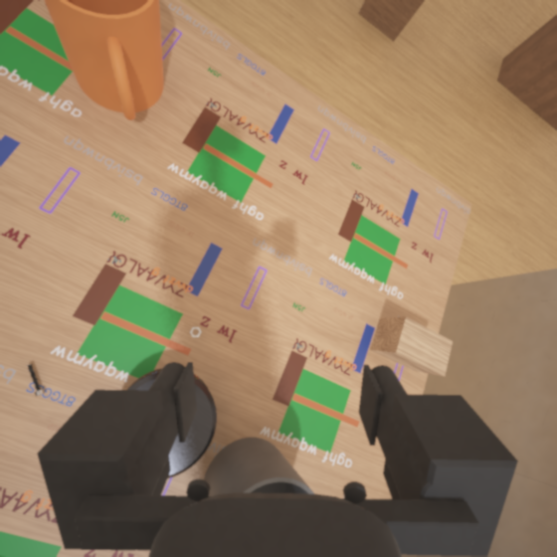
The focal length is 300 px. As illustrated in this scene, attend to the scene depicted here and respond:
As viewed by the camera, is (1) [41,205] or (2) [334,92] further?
(2) [334,92]

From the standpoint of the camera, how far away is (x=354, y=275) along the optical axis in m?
0.366

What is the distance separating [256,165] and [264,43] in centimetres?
155.6

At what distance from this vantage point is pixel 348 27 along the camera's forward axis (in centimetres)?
169.7

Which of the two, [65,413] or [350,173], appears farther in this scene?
[350,173]

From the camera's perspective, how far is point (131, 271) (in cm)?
28.8

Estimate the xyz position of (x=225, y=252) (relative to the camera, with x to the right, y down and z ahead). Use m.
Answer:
(-0.057, -0.028, 0.320)

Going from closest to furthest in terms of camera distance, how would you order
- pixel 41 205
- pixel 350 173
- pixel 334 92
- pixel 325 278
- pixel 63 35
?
pixel 63 35
pixel 41 205
pixel 325 278
pixel 350 173
pixel 334 92

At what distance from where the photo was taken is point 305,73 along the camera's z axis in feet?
5.090

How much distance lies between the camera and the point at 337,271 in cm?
36.0

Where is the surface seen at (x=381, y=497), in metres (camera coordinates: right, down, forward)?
(0.115, 0.244, 0.333)

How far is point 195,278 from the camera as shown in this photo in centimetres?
30.6

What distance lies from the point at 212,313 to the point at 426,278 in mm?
285

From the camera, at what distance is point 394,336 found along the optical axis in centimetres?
32.8

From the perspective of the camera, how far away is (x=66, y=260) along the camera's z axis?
27.2cm

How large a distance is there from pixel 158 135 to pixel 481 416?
0.652m

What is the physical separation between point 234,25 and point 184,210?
5.370ft
